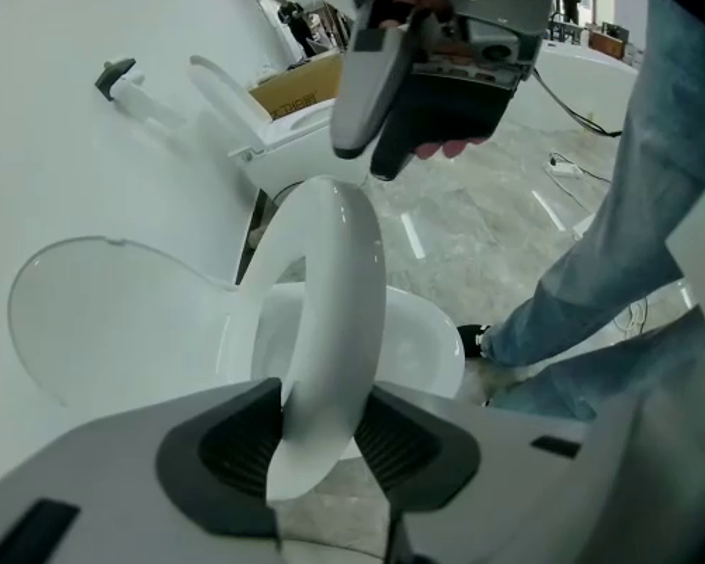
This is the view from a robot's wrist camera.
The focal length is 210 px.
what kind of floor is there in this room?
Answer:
it's a shiny, grey, marble-look floor.
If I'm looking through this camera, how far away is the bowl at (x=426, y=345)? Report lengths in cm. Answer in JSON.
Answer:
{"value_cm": 37.5}
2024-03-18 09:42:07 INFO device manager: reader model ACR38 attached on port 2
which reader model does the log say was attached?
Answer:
the log says the reader model is ACR38.
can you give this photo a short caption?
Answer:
a gripper lifts a white toilet seat while someone in jeans stands nearby.
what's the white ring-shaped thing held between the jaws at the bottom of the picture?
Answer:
it's a toilet seat, tipped up on its hinge.
